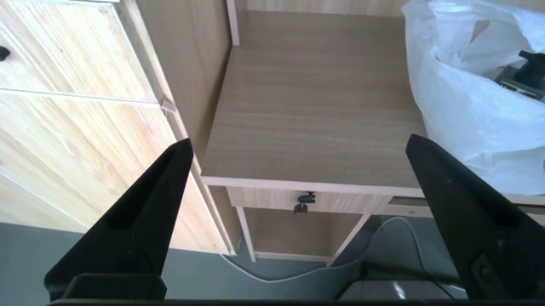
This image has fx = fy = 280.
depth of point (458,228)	9.4 cm
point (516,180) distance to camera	38.4 cm
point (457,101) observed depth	34.2 cm
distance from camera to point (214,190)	62.6 cm
